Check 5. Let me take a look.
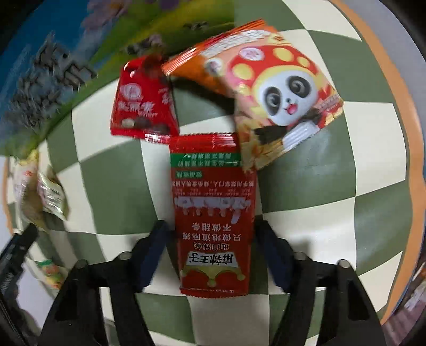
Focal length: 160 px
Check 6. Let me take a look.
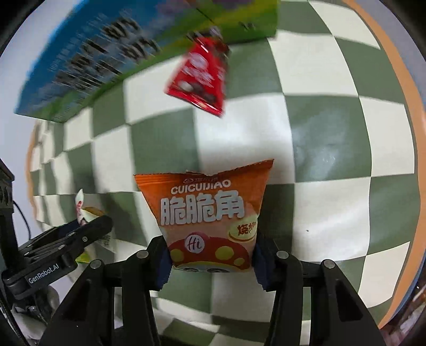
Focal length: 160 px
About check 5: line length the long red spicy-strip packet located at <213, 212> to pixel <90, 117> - 14.3 cm.
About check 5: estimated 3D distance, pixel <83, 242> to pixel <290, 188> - 22.0 cm.
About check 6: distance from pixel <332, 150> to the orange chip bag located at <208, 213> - 11.3 cm.
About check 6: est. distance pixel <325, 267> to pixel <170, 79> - 19.3 cm.
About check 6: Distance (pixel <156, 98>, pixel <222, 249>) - 14.5 cm.
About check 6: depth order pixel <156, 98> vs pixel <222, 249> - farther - Pixel <156, 98>.
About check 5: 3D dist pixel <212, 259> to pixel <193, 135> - 8.8 cm.
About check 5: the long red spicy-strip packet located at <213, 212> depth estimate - 10.8 cm.
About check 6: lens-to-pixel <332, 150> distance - 10.9 cm.
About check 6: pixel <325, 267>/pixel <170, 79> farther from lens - Pixel <170, 79>.
